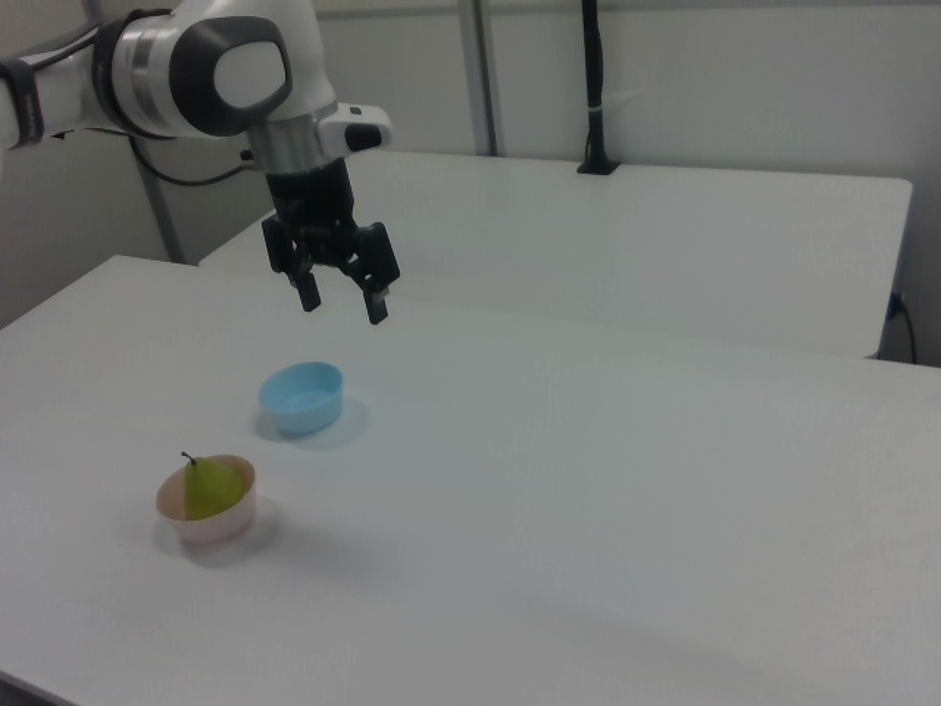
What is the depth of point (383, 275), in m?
0.845
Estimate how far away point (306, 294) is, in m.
0.930
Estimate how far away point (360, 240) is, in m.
0.829
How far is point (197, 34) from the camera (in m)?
0.676
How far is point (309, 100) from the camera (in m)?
0.775
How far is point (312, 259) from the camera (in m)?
0.886
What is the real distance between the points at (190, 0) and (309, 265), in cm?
29.3
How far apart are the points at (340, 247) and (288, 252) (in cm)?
10.1
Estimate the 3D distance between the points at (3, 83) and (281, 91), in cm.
20.5
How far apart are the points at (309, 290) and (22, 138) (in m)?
0.319
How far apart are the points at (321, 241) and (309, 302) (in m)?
0.101
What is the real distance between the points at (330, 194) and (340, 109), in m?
0.077
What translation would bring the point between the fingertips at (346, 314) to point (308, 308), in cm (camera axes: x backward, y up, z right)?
-1.5, 0.7, -4.2
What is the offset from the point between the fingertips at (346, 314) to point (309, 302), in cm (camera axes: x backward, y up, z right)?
-1.5, 1.3, -4.1
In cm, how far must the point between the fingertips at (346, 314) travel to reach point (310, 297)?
4.6
